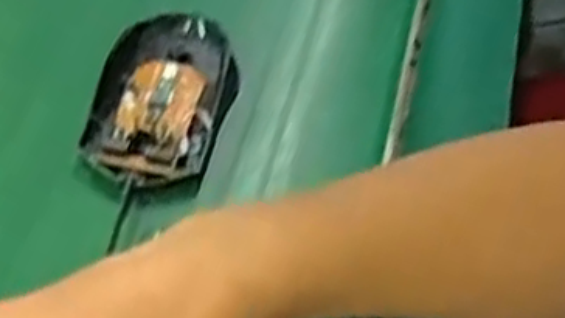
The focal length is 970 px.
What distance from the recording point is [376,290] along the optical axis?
37.1 centimetres

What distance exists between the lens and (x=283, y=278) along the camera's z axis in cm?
33.8

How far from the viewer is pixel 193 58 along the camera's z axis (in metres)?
0.50

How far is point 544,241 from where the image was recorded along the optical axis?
40.8cm

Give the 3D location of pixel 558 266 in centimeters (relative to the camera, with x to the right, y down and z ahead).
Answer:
(11.5, 4.5, 40.8)

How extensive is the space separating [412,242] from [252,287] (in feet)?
0.26

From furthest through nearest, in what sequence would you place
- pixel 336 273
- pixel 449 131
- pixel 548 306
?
pixel 449 131, pixel 548 306, pixel 336 273

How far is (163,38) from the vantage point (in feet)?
1.66

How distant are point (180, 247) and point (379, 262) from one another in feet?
0.26

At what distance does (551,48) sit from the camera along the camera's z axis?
0.89 metres

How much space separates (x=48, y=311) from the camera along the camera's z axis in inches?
12.23

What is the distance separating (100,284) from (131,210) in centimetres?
12.2

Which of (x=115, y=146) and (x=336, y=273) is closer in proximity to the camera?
(x=336, y=273)

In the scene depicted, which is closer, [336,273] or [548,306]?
[336,273]

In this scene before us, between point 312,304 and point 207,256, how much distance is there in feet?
0.15

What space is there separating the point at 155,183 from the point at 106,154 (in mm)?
27

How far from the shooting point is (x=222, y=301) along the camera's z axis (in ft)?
1.07

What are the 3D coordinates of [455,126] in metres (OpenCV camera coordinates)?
(0.149, -0.028, 0.840)

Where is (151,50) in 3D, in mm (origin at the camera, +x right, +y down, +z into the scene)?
(-68, -57, 502)

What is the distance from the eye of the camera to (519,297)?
1.322ft

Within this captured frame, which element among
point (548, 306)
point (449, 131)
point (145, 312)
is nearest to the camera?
point (145, 312)

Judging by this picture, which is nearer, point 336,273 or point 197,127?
point 336,273

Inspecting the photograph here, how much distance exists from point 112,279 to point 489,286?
161mm
